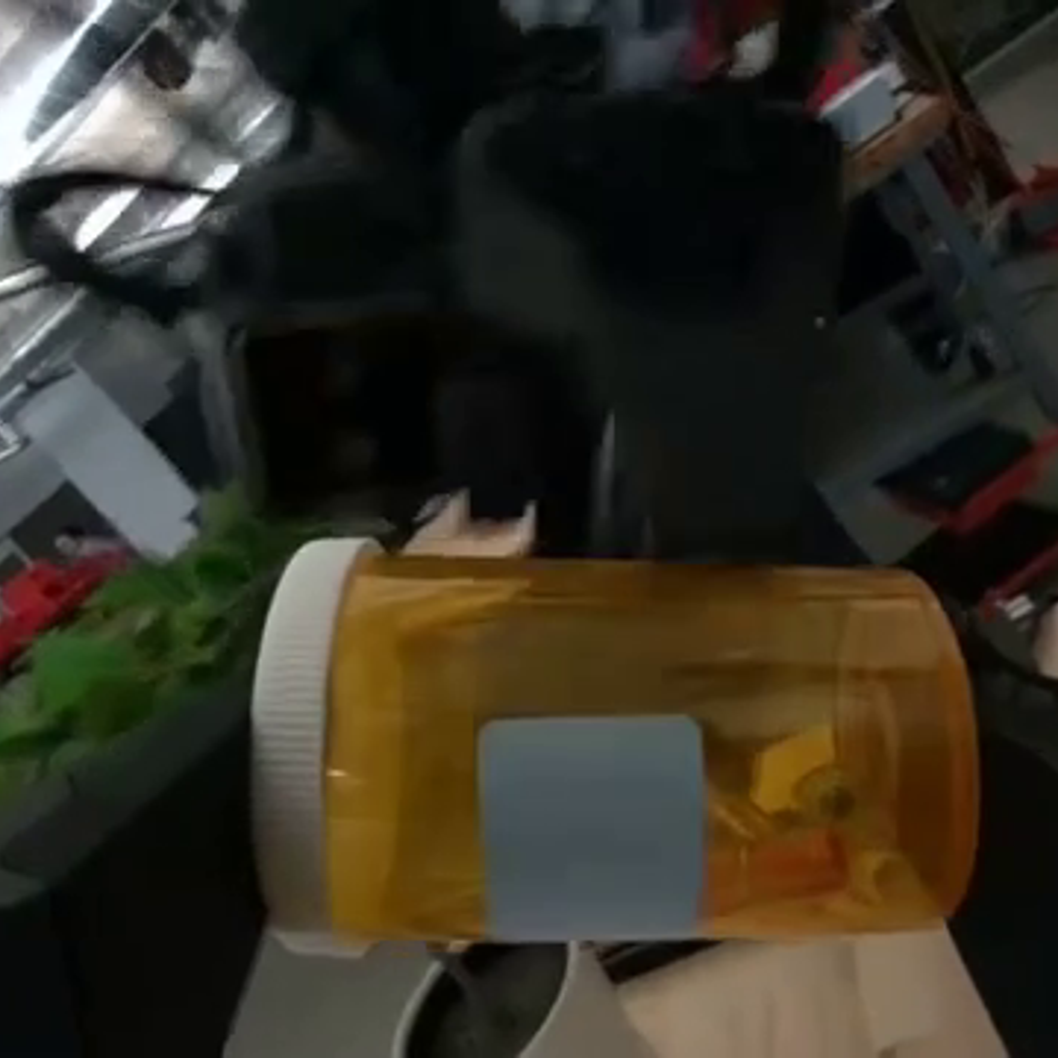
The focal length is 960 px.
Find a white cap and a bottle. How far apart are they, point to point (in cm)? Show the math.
White cap: at (301, 618), depth ≈ 9.2 cm
Bottle: at (595, 750), depth ≈ 8.8 cm
Difference in the image plane ≈ 3.1 cm
Depth difference = 9.2 - 8.8 = 0.4 cm
Straight-line distance = √(difference in the image plane² + depth difference²) = √(3.1² + 0.4²) = 3.1 cm
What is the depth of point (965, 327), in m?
3.063
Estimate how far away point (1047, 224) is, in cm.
370.6
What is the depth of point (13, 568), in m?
5.051
